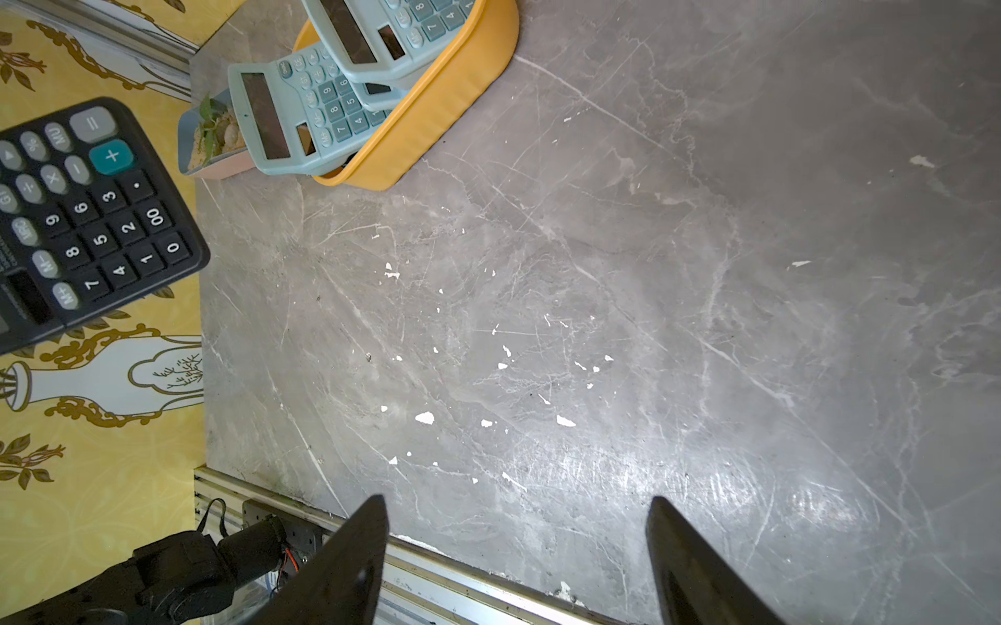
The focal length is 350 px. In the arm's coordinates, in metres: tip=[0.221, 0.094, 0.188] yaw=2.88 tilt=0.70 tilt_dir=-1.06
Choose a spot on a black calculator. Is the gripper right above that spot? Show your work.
Black calculator: at (99, 230)
Where the gripper would land: (640, 392)
Error right in the picture ≈ -0.302 m
Error up in the picture ≈ 0.102 m
Picture right, in the arm's axes = (cos(yaw), sin(yaw)) = (cos(2.88), sin(2.88)) = (-0.966, 0.259)
Picture up, in the arm's axes = (-sin(yaw), cos(yaw)) = (-0.259, -0.966)
Move = error right * picture right + error up * picture up = -0.302 * (-0.966, 0.259) + 0.102 * (-0.259, -0.966) = (0.265, -0.177) m
Goal = tip + move = (0.221, 0.094) + (0.265, -0.177) = (0.486, -0.083) m
Length of the move = sqrt(0.265^2 + (-0.177)^2) = 0.319 m
Lined up (within 0.02 m)? 0.319 >= 0.02, so no
